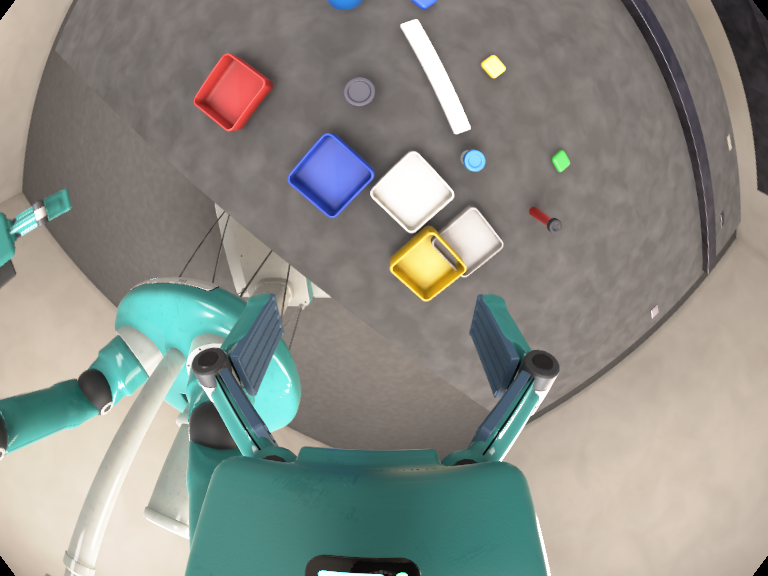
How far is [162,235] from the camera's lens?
48.90 inches

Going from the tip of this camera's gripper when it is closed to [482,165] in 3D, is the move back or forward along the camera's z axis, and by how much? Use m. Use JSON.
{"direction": "forward", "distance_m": 0.208}

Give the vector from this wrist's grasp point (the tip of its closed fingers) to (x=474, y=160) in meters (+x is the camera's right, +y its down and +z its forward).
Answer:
(0.126, -0.185, 0.206)

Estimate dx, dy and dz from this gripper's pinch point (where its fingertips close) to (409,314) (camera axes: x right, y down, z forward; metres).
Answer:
(0.051, 0.036, 0.382)

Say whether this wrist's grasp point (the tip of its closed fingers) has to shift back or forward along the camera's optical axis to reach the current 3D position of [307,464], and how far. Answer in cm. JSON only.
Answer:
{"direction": "back", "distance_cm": 8.4}

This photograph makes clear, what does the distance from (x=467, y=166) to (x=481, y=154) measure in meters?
0.026

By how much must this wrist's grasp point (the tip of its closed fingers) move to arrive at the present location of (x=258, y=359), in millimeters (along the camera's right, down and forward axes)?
(-49, 18, -27)

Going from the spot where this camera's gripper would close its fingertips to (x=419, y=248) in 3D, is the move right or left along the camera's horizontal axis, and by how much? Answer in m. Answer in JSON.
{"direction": "right", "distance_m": 0.060}

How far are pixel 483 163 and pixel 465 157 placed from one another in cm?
2.7

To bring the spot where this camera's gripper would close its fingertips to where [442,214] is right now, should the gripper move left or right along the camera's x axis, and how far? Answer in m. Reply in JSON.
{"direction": "right", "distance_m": 0.094}

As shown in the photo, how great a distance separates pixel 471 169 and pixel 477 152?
0.025 meters

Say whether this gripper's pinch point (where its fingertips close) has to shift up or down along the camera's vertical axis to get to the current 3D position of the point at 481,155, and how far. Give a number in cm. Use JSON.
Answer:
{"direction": "up", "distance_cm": 19.1}

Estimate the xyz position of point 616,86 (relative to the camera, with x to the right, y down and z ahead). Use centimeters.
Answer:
(39.7, -34.4, 27.4)

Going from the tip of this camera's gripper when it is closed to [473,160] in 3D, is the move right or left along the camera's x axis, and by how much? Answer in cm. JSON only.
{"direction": "right", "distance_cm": 12.5}

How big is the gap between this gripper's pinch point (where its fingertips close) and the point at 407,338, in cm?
42.6

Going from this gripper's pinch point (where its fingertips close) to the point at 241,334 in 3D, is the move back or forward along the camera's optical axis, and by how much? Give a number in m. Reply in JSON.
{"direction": "back", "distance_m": 0.035}

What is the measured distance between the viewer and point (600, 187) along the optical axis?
377mm

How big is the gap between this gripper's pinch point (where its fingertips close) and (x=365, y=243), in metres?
0.320

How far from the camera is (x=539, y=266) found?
1.520ft

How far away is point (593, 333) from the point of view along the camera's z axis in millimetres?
558
